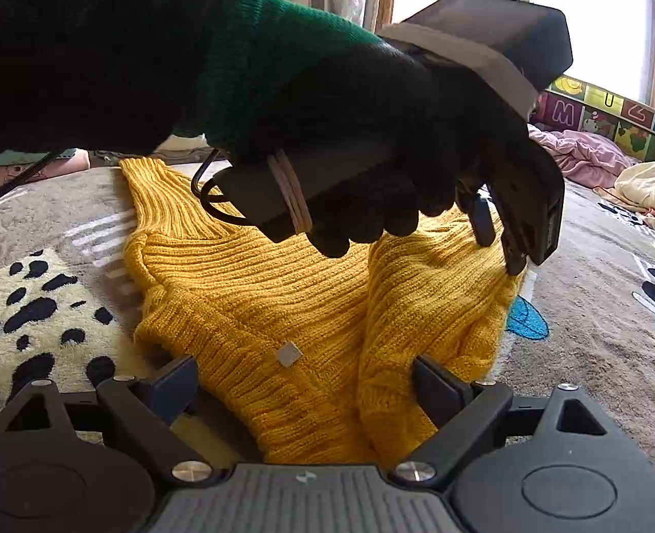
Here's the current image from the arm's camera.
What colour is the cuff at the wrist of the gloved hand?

Dark green

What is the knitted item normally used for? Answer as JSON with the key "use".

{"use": "wearing to keep warm"}

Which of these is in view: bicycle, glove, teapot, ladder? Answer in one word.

Glove

What distance separates the cartoon-print blanket near <605, 366> from the camera, in mm? Number only.

205

Depth reading at pixel <562, 105>, in mm? Number only.

1331

